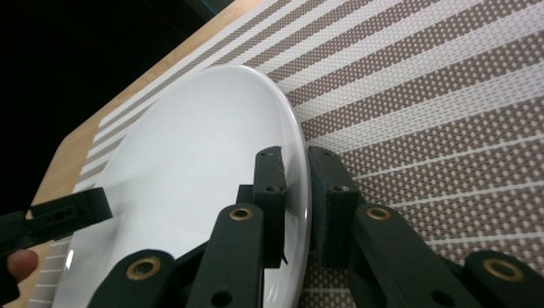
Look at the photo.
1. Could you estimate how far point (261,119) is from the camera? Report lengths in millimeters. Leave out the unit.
125
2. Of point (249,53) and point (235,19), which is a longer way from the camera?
point (235,19)
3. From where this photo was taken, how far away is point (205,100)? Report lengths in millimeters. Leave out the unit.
176
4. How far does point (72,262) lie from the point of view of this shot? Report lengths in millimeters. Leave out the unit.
195
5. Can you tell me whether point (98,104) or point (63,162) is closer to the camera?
point (63,162)
